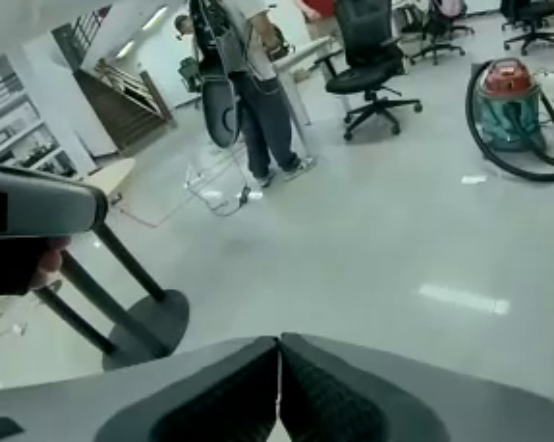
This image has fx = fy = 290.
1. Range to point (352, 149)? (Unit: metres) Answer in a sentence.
In camera coordinates, point (352, 149) has a depth of 2.11m.
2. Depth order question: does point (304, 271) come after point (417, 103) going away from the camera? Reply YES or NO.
NO
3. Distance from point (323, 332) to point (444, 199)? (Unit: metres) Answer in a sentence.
Point (444, 199) and point (323, 332) sit about 0.87m from each other.
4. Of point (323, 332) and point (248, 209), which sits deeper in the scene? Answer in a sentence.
Checking point (323, 332) against point (248, 209), the farther from the camera turns out to be point (248, 209).
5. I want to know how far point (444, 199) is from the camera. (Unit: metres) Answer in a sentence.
From where the picture was taken, point (444, 199) is about 1.33m away.
